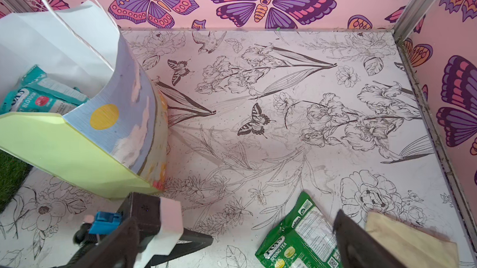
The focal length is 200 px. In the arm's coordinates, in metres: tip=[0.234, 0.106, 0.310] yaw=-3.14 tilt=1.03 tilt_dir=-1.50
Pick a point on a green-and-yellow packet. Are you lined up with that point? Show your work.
Green-and-yellow packet: pixel (304, 249)
Spot straight below the gripper: (256, 245)
Error right in the image ≈ 0.076 m
Error up in the image ≈ -0.005 m
Image right, in the arm's axes = (cos(yaw), sin(yaw)) = (cos(-3.14), sin(-3.14)) = (-1.000, -0.002)
Image up, in the arm's axes = (-sin(yaw), cos(yaw)) = (0.002, -1.000)
Move = error right · image right + error up · image up = 0.076 · (-1.000, -0.002) + (-0.005) · (0.002, -1.000) = (-0.076, 0.005) m
Target = tip + move = (0.234, 0.106) + (-0.076, 0.005) = (0.158, 0.111) m
Length of the move = √((-0.076)² + 0.005²) = 0.076 m
Lined up (within 0.02 m)? 0.076 ≥ 0.02, so no
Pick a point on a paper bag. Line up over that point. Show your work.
Paper bag: pixel (49, 141)
Spot straight below the gripper: (256, 245)
Error right in the image ≈ -0.216 m
Error up in the image ≈ 0.084 m
Image right, in the arm's axes = (cos(yaw), sin(yaw)) = (cos(-3.14), sin(-3.14)) = (-1.000, -0.002)
Image up, in the arm's axes = (-sin(yaw), cos(yaw)) = (0.002, -1.000)
Move = error right · image right + error up · image up = -0.216 · (-1.000, -0.002) + 0.084 · (0.002, -1.000) = (0.216, -0.084) m
Target = tip + move = (0.234, 0.106) + (0.216, -0.084) = (0.450, 0.022) m
Length of the move = √(0.216² + (-0.084)²) = 0.232 m
Already lined up (within 0.02 m)? 0.232 ≥ 0.02, so no
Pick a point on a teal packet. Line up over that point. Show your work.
Teal packet: pixel (40, 95)
Spot straight below the gripper: (256, 245)
Error right in the image ≈ -0.285 m
Error up in the image ≈ 0.158 m
Image right, in the arm's axes = (cos(yaw), sin(yaw)) = (cos(-3.14), sin(-3.14)) = (-1.000, -0.002)
Image up, in the arm's axes = (-sin(yaw), cos(yaw)) = (0.002, -1.000)
Move = error right · image right + error up · image up = -0.285 · (-1.000, -0.002) + 0.158 · (0.002, -1.000) = (0.285, -0.157) m
Target = tip + move = (0.234, 0.106) + (0.285, -0.157) = (0.519, -0.051) m
Length of the move = √(0.285² + (-0.157)²) = 0.325 m
Already lined up (within 0.02 m)? 0.325 ≥ 0.02, so no
